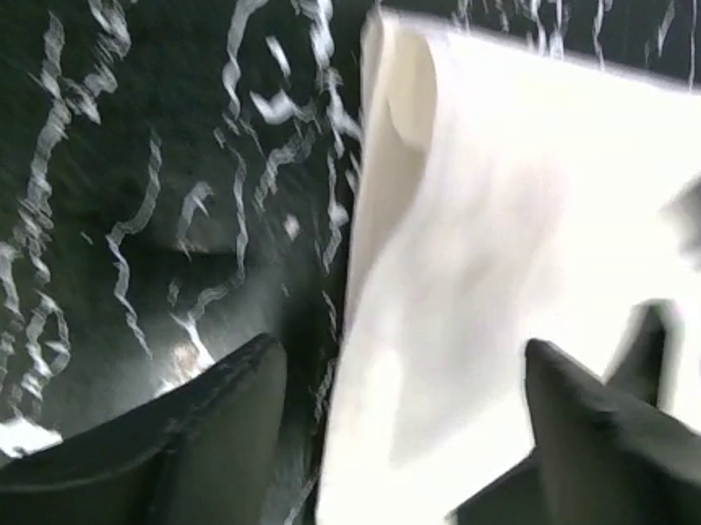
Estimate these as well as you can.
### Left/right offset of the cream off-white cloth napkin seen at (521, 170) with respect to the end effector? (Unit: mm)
54mm right

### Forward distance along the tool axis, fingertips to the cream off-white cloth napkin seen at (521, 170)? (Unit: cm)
16.1cm

